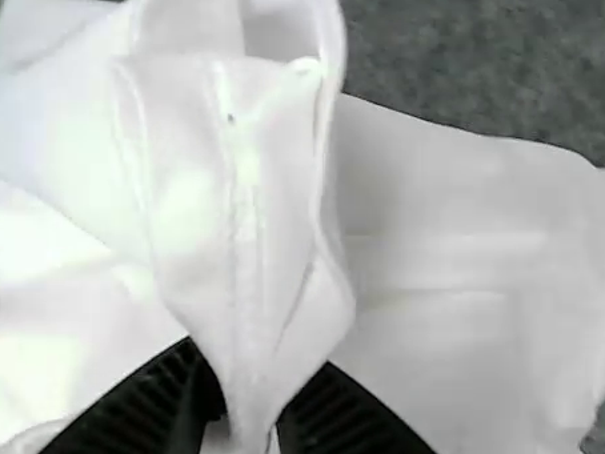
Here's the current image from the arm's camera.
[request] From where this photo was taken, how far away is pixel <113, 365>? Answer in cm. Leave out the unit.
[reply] 16.3
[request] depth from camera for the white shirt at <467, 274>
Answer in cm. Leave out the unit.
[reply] 17.0
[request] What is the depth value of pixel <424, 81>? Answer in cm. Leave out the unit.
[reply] 18.6
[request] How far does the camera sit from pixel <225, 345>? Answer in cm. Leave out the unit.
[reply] 11.7
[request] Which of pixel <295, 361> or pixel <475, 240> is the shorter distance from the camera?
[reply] pixel <295, 361>
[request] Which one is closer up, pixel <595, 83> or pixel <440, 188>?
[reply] pixel <440, 188>
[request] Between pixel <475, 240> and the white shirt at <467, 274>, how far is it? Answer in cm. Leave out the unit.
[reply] 1.0
